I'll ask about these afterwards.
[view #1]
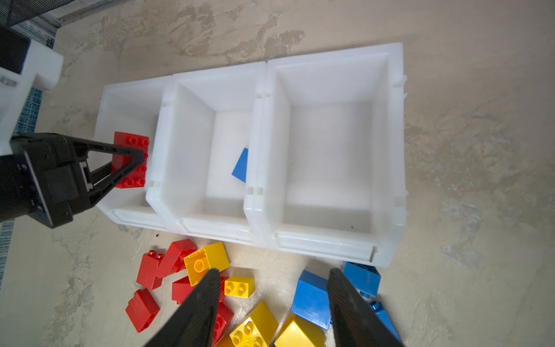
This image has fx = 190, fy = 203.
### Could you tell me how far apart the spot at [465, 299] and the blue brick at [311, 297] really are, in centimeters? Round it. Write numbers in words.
fifteen centimetres

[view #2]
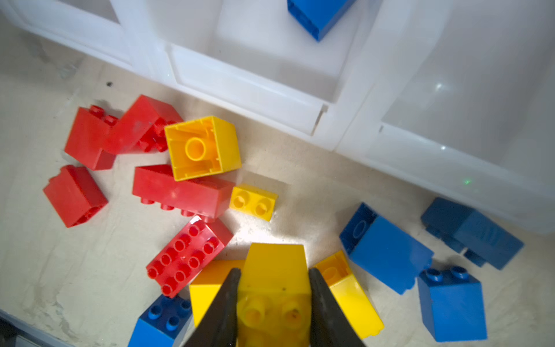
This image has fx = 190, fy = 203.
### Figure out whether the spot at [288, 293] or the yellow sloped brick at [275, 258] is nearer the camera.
the spot at [288, 293]

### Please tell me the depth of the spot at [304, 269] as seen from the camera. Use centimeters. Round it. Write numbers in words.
nine centimetres

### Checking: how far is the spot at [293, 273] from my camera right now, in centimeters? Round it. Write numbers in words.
nine centimetres

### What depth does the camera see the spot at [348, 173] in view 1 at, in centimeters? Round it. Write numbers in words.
twenty-three centimetres

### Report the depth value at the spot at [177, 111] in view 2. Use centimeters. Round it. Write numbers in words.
sixteen centimetres

